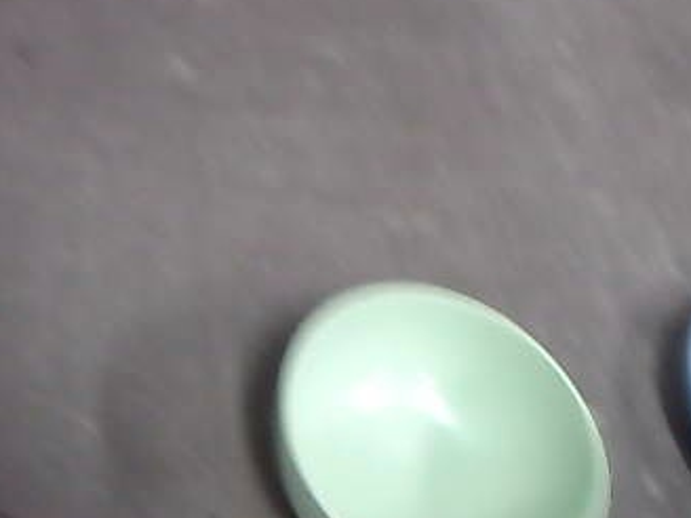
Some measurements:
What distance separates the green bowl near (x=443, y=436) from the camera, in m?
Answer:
0.41
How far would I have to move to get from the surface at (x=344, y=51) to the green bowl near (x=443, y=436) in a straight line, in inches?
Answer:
11
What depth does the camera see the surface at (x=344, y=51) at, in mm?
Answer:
583
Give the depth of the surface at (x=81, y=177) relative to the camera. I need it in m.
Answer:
0.44
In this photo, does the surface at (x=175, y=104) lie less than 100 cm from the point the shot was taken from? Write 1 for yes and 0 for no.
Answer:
1
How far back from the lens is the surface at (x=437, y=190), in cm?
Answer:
53
